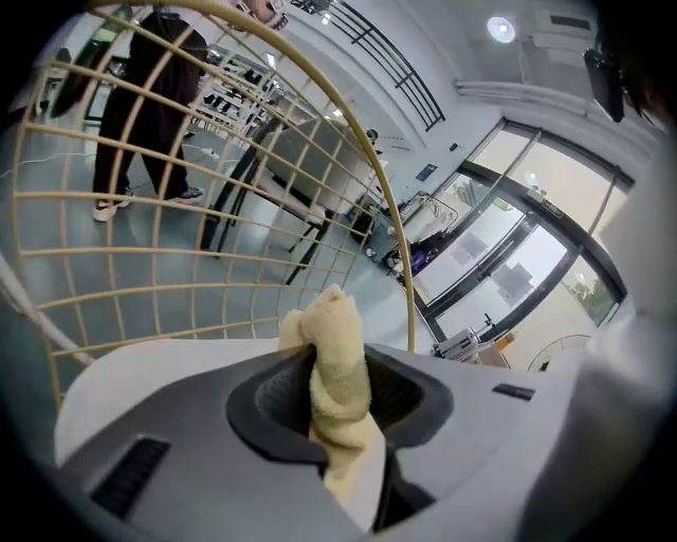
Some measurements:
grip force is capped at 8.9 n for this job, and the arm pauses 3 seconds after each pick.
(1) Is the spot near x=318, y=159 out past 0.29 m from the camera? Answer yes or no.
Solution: yes
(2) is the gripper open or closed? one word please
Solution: closed
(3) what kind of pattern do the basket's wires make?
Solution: an open grid
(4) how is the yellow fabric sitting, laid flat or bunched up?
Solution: bunched up and twisted
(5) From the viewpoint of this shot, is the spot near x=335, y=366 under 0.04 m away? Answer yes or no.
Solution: no
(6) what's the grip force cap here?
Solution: the grip force is capped at 8.9 n.
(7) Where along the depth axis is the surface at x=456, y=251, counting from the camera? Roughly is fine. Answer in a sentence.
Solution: The surface at x=456, y=251 lies at roughly 2.3 m from the camera.
